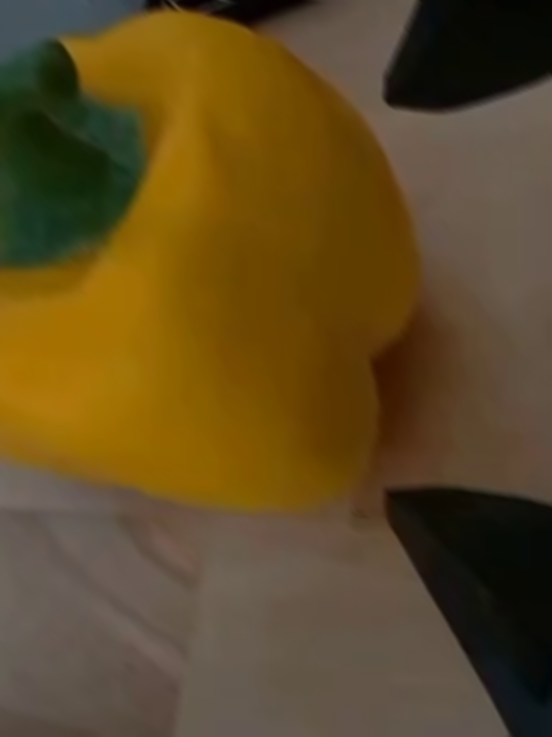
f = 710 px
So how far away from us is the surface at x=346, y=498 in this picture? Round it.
approximately 5 inches
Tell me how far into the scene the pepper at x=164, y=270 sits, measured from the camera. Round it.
approximately 3 inches
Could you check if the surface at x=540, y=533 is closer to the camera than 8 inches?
yes
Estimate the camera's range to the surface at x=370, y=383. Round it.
approximately 5 inches
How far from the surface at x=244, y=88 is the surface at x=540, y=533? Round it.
approximately 3 inches
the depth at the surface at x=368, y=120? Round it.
approximately 7 inches
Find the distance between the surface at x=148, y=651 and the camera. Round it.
approximately 6 inches
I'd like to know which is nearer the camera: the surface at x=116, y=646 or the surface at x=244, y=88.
the surface at x=244, y=88
